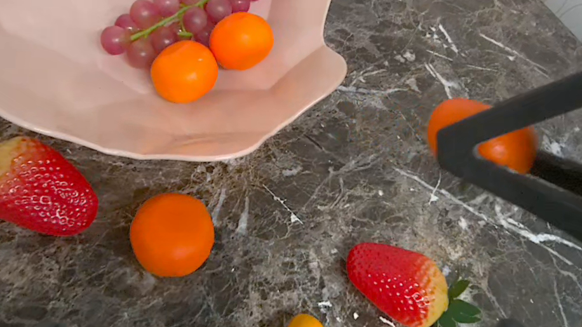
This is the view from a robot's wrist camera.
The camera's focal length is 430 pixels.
(1) To be horizontally centred in the wrist-camera photo, does the loose tangerine need to move right or left? Return JSON.
Solution: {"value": "right"}
(2) Would a finger opening of 2 centimeters be wide enough for the loose tangerine? Return JSON.
Solution: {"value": false}
